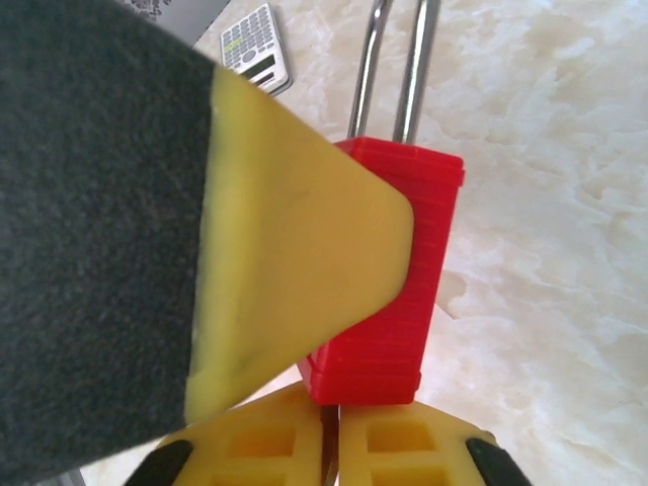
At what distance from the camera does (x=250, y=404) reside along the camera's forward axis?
0.250 ft

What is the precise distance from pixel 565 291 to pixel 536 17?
231mm

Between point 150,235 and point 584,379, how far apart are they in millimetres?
230

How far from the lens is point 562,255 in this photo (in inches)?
9.03

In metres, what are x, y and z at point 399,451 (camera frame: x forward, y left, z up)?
(0.072, -0.014, -0.037)

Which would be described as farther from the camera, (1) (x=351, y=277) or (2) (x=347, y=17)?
(2) (x=347, y=17)

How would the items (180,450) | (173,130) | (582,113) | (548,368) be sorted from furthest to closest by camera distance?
1. (582,113)
2. (548,368)
3. (180,450)
4. (173,130)

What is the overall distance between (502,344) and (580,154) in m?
0.133

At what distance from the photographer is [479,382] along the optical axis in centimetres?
22.0

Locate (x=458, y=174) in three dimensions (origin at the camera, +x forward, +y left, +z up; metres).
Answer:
(0.068, -0.023, 0.012)

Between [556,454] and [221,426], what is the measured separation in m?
0.193

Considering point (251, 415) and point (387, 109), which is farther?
point (387, 109)

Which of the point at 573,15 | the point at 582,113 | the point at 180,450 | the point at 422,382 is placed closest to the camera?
the point at 180,450

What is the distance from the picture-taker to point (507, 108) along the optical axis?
290mm

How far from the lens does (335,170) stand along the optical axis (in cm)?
4.7

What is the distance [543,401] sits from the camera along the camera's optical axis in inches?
7.99

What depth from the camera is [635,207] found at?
223mm

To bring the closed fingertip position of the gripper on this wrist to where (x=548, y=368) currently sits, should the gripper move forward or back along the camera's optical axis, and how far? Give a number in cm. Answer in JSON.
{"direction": "forward", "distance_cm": 11.5}

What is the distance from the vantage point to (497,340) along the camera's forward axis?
0.225m

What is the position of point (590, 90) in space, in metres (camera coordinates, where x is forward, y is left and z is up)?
(0.266, -0.180, 0.106)

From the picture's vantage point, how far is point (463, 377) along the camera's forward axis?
22.5 cm

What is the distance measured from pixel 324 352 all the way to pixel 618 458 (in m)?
0.192

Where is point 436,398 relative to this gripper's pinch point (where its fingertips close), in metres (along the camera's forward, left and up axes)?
(0.134, -0.064, -0.051)

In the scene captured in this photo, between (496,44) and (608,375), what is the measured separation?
0.262m

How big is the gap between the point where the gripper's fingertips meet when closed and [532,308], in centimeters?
17.6

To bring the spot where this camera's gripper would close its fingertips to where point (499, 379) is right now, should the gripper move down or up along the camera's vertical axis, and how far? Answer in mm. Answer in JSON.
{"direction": "down", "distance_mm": 37}
